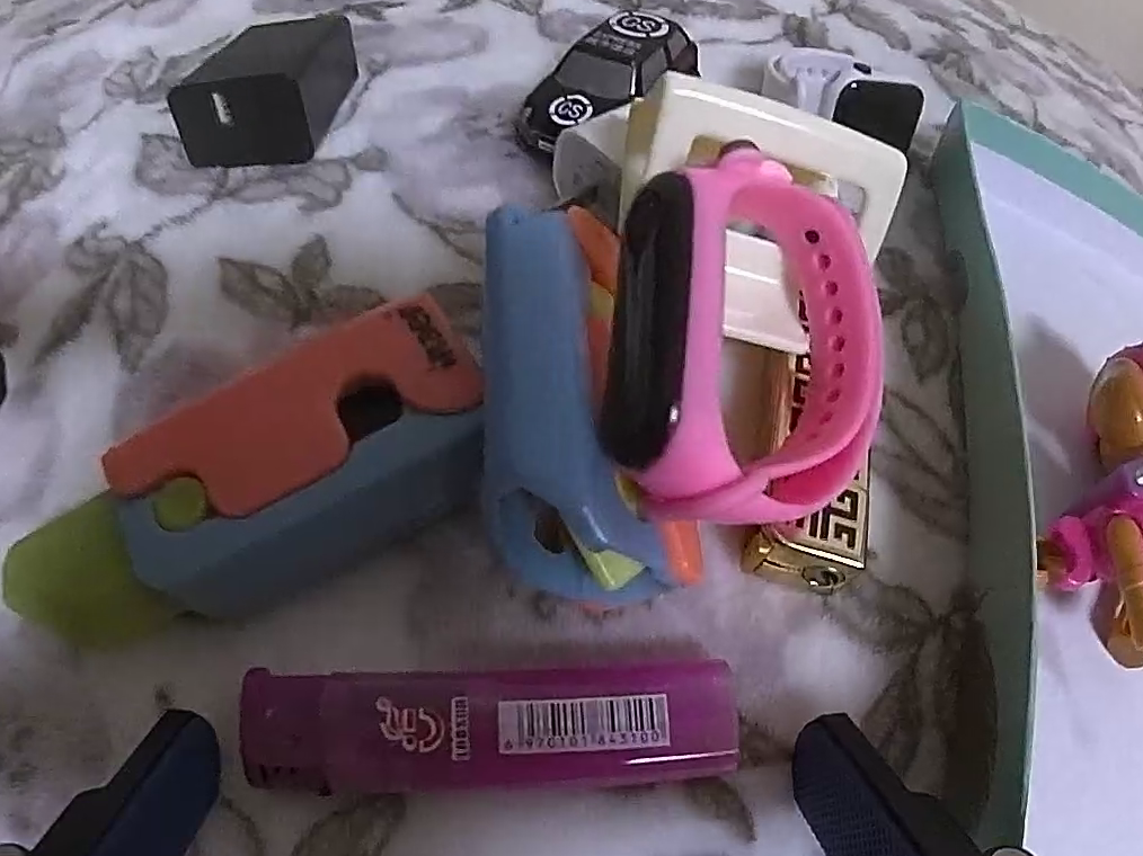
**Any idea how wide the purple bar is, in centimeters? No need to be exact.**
2 cm

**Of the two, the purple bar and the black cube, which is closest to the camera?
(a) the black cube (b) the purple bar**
b

